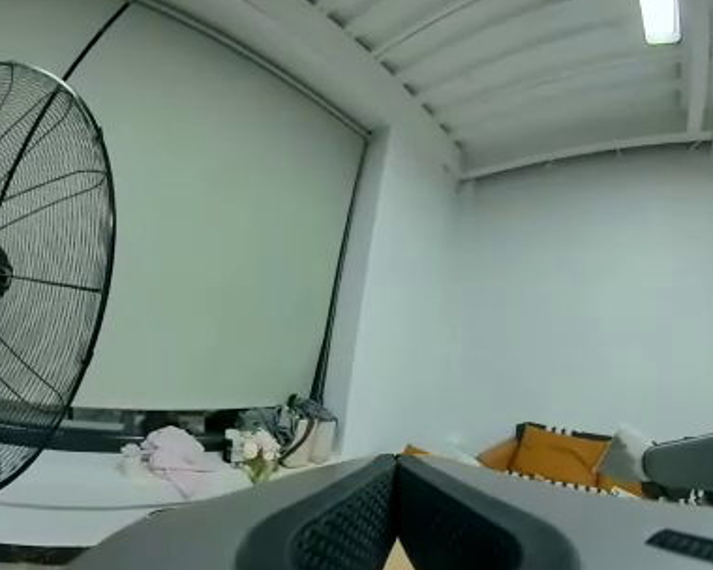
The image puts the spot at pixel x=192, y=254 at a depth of 4.0 ft.
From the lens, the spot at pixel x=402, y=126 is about 6.3 ft away.
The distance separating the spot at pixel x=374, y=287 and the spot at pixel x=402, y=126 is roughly 4.0 ft.
